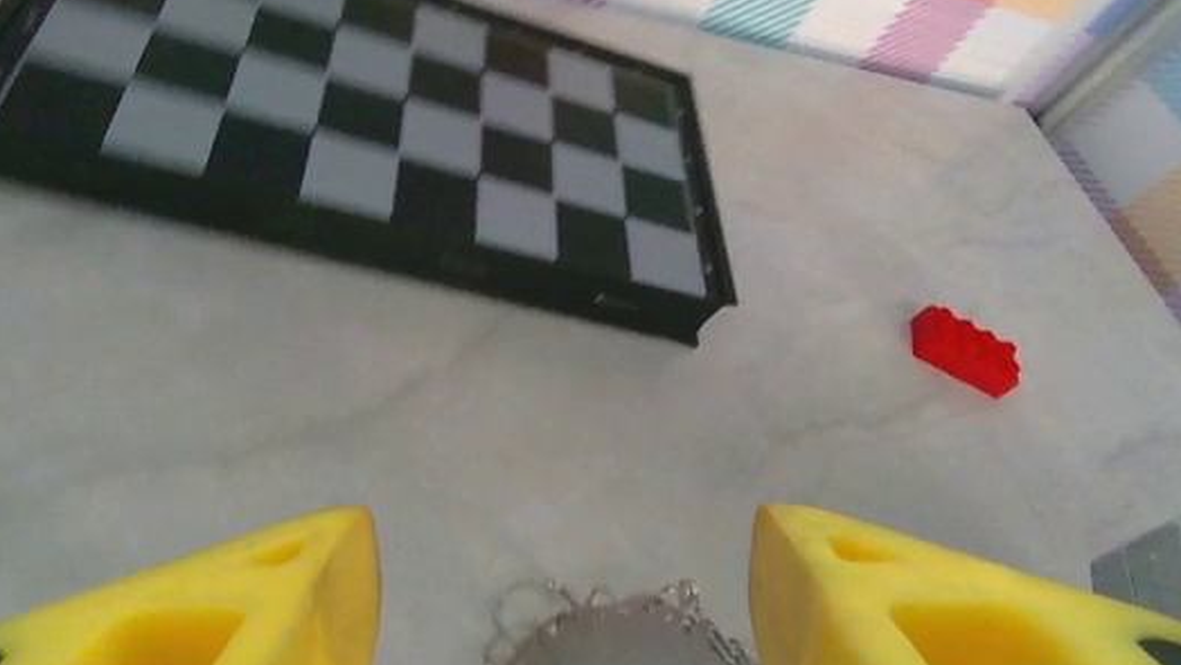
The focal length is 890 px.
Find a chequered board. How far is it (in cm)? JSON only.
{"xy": [201, 52], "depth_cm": 40.6}
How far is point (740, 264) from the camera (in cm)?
52.9
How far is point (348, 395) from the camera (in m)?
0.371
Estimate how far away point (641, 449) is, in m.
0.415
